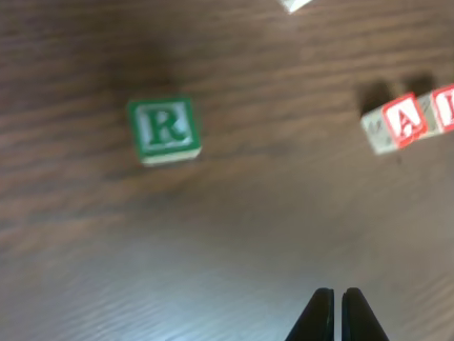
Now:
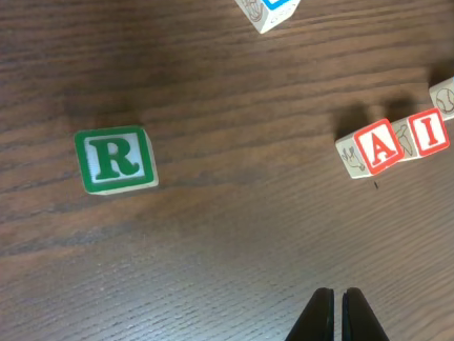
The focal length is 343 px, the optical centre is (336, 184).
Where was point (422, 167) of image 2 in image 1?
[443, 144]
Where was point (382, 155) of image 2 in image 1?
[407, 128]
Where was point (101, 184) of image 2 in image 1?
[152, 152]
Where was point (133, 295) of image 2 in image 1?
[177, 260]
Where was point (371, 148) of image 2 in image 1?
[398, 122]
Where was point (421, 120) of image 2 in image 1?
[444, 96]
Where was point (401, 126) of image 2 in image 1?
[425, 102]
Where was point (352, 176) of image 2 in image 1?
[377, 150]
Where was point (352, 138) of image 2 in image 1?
[379, 112]
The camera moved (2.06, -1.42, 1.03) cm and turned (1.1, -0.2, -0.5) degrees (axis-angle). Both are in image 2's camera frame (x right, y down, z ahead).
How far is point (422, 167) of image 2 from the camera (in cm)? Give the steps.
Same point in image 1: (443, 144)
Lens distortion: small
Corrected for the turn = (443, 144) rotated by (-1.1, 0.2, 0.5) degrees = (444, 152)
Parallax in x = 444 - 422 = 22 px
Pixels from centre = 444 - 336 = 108 px
Depth = (focal length * move right - pixels from centre * move ahead) / parallax = (343 * 2.06 - 108 * 1.03) / 22 = (706.58 - 111.24) / 22 = 595.34 / 22 = 27.1 cm
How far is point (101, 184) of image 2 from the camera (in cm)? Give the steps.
Same point in image 1: (152, 152)
Lens distortion: small
Corrected for the turn = (152, 152) rotated by (-1.1, 0.2, 0.5) degrees = (154, 157)
Parallax in x = 154 - 101 = 53 px
Pixels from centre = 154 - 336 = -182 px
Depth = (focal length * move right - pixels from centre * move ahead) / parallax = (343 * 2.06 - (-182) * 1.03) / 53 = (706.58 - (-187.46)) / 53 = 894.04 / 53 = 16.9 cm
